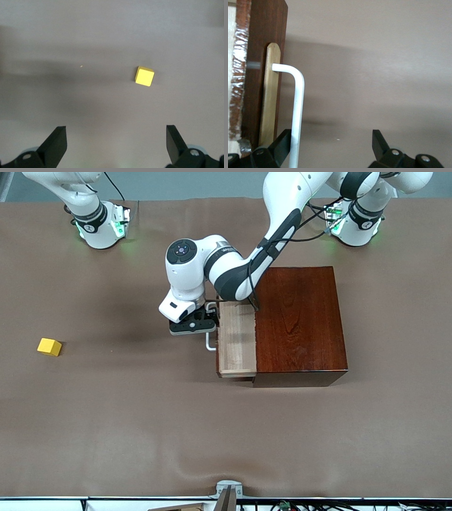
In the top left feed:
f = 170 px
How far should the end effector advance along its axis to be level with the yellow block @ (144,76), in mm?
385 millimetres or so.
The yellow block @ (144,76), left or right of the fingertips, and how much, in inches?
2.7 inches to the right to line up with the yellow block @ (144,76).
